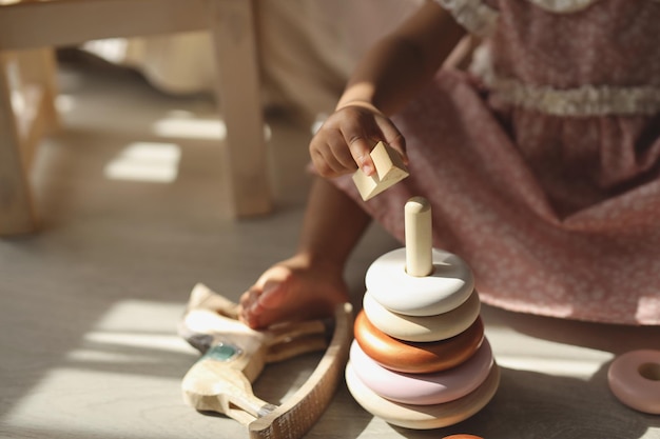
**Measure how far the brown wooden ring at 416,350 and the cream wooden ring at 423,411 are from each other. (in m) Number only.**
0.046

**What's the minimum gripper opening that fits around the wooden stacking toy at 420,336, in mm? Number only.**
89

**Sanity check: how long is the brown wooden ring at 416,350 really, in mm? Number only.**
80

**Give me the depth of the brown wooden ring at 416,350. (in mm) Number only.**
869

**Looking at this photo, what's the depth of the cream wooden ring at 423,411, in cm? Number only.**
88.3

